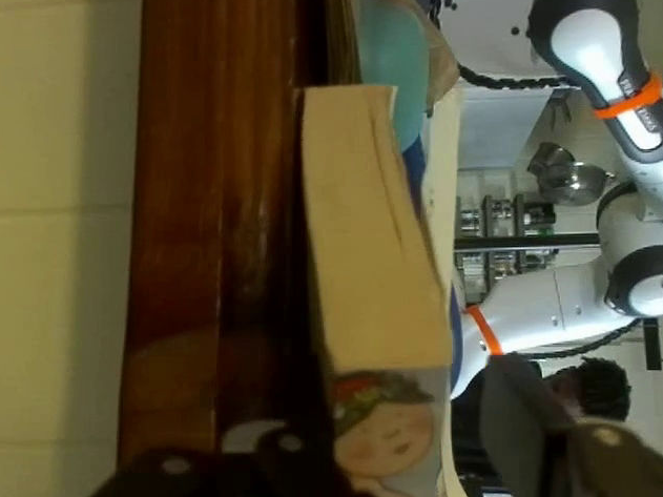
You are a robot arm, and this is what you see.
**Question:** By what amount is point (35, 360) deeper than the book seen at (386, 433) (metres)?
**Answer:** 0.130

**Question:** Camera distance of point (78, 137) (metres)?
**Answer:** 0.297

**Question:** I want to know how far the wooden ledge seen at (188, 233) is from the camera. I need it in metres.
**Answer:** 0.204

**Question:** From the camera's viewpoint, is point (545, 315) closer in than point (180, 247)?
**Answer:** No

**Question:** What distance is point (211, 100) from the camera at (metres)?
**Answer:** 0.214

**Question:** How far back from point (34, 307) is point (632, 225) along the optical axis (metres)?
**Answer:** 0.749

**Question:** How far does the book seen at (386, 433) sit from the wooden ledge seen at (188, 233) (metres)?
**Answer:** 0.088

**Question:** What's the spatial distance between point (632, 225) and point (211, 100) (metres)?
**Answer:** 0.913

